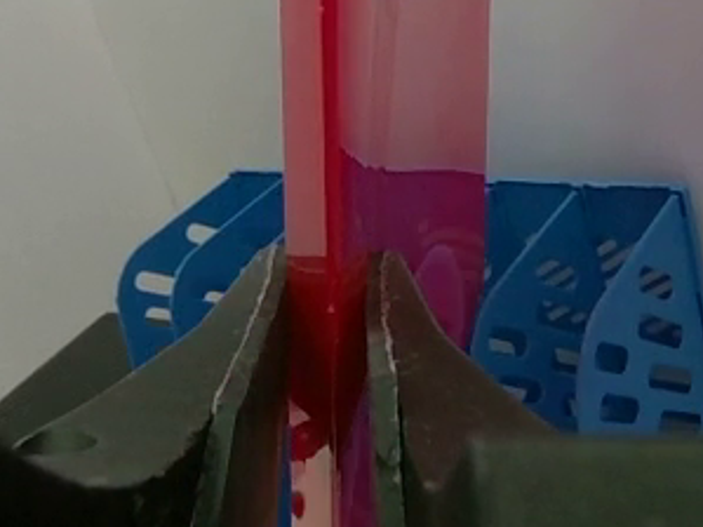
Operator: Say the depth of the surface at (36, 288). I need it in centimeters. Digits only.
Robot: 93.1
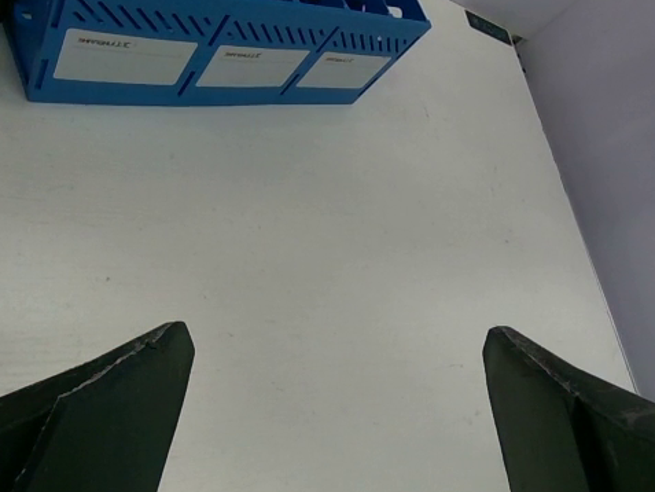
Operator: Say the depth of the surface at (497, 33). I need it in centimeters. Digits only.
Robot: 87.1
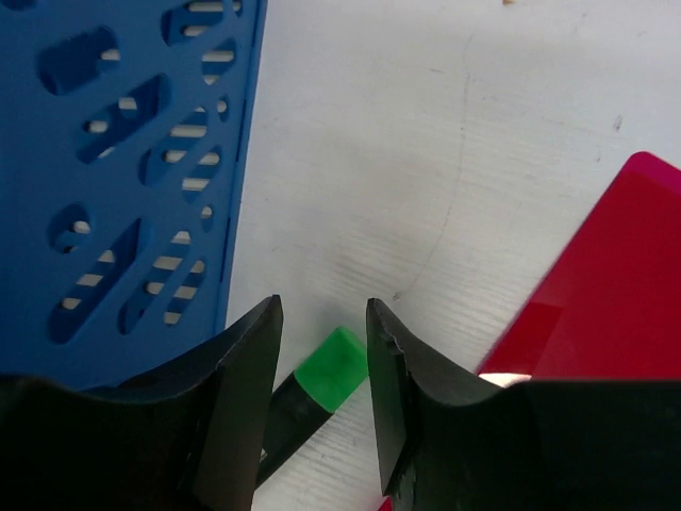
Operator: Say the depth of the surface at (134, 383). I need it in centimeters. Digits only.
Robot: 7.6
